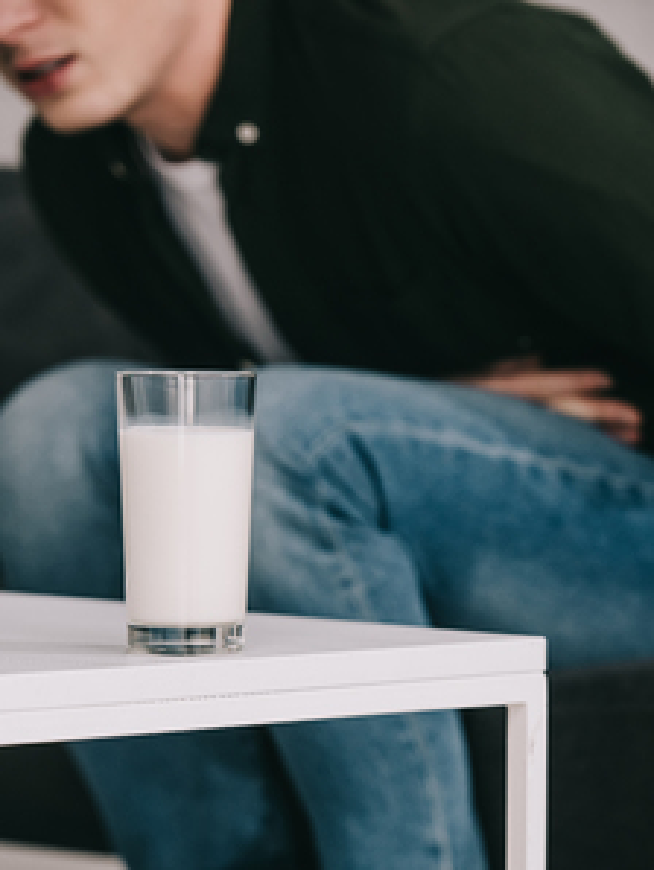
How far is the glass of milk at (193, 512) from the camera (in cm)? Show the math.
Edges: (184, 370), (184, 653)
True size ≈ 14.0 cm
Size in the image = 653 − 370 = 283 px
Focal length ≈ 3740 px
Depth = focal length × true size / size in the image = 3740 × 14.0 / 283 = 185.0 cm
